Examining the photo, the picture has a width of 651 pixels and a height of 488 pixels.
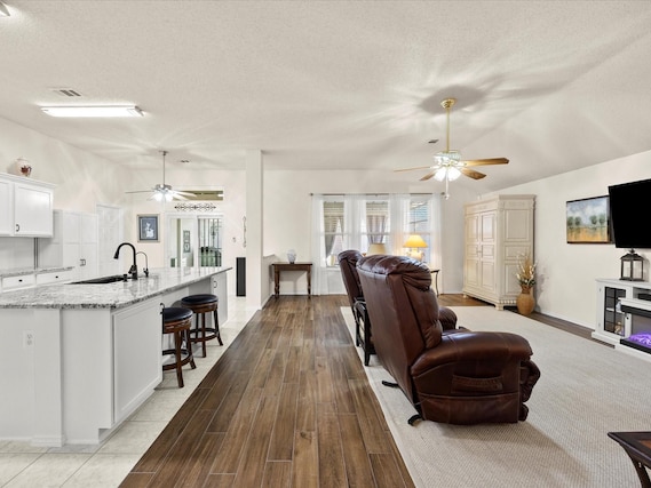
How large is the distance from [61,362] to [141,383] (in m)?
0.52

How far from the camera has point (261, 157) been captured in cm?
543

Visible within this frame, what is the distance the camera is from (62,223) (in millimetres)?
4432

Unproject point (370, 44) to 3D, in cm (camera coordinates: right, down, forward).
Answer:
(35, -158, 249)

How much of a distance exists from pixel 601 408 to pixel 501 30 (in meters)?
2.86

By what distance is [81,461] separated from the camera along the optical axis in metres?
1.68

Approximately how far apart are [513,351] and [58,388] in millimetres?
2676

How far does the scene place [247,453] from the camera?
179cm

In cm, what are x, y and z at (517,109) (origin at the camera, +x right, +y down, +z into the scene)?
(229, -162, 387)

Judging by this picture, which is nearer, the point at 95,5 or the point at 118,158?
the point at 95,5

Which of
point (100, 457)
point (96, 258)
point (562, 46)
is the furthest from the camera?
point (96, 258)

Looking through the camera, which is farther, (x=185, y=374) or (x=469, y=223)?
(x=469, y=223)

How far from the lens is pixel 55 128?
4240 mm

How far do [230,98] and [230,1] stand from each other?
1.42 m

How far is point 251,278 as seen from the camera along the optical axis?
545 cm

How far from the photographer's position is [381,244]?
22.2 feet

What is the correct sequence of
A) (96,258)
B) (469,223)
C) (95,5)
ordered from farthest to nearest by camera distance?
(469,223)
(96,258)
(95,5)

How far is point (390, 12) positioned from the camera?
7.10 feet

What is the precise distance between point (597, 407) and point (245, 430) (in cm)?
254

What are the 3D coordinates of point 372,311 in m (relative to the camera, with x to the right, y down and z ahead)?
(0.37, 0.54, 2.50)

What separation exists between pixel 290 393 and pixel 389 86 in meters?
3.01

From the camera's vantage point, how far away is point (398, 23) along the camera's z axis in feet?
7.46

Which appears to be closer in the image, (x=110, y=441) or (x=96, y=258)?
(x=110, y=441)
